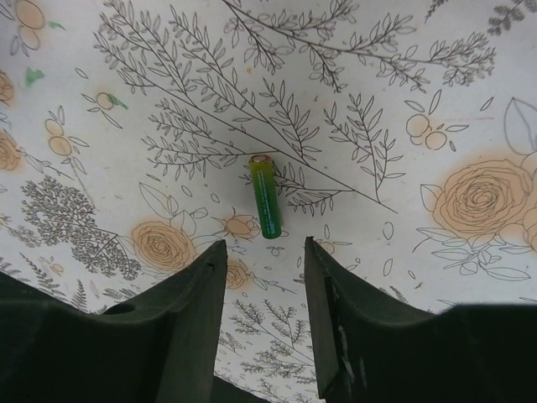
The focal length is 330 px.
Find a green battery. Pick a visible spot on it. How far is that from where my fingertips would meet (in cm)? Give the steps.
Where the fingertips would meet: at (265, 247), depth: about 14.9 cm
Green battery: at (260, 163), depth: about 15.0 cm
Forward = object depth - fingertip depth = 15.0 - 14.9 = 0.1 cm
Right of the fingertips: about -0.2 cm
Down from the fingertips: about -3.8 cm
Straight-line distance = sqrt(forward^2 + right^2 + down^2) = sqrt(0.1^2 + (-0.2)^2 + (-3.8)^2) = 3.8 cm
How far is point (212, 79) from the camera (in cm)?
13.9
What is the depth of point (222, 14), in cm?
12.5
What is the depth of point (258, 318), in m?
0.220
